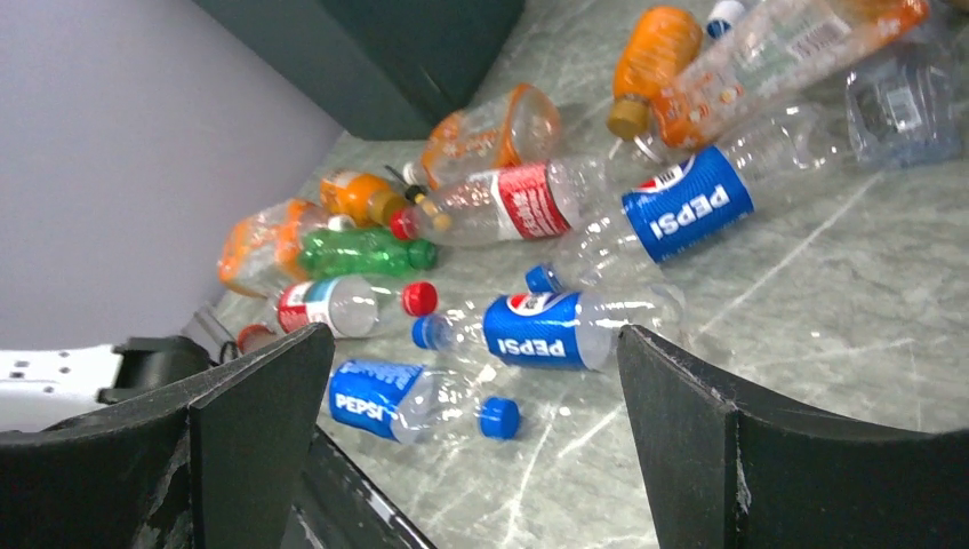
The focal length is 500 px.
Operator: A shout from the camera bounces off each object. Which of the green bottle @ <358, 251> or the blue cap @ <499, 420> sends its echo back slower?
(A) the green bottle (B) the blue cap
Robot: A
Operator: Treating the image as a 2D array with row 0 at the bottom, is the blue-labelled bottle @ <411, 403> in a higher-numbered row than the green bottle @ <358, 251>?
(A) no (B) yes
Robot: A
